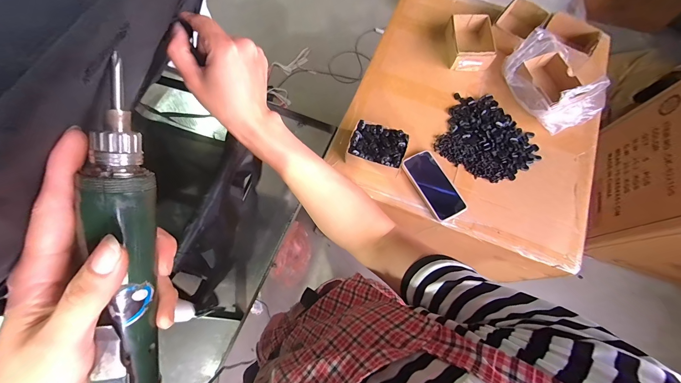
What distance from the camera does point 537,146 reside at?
27.87 inches

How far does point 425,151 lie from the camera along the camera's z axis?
68.0 centimetres

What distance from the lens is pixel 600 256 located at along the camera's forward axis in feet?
5.041

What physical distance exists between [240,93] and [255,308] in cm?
119.4

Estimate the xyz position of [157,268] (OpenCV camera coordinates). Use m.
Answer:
(-0.127, 0.053, 0.201)

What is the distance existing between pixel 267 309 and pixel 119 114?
4.141 ft

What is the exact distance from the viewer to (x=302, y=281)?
4.408 ft

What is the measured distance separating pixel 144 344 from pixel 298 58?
190.3 centimetres

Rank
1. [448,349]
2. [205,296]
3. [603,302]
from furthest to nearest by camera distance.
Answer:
[603,302], [205,296], [448,349]

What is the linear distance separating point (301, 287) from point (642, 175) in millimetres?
1632

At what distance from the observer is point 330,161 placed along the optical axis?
68.7cm

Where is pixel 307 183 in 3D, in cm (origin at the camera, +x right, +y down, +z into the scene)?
(-3.9, -1.0, 34.5)

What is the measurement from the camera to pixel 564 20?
0.839 meters

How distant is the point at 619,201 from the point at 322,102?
5.432ft

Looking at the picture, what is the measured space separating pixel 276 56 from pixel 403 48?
128.4 centimetres

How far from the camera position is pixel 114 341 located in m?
0.174

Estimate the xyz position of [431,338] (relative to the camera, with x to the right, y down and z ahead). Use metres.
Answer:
(0.075, 0.122, 0.240)

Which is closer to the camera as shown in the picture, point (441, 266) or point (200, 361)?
point (441, 266)

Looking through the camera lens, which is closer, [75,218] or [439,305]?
[75,218]

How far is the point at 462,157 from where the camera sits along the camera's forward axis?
0.689 m

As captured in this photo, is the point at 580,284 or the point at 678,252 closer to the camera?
the point at 678,252

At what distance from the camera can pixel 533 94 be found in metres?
0.713

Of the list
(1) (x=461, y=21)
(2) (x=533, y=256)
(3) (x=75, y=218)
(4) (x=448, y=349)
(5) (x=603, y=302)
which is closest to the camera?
(3) (x=75, y=218)
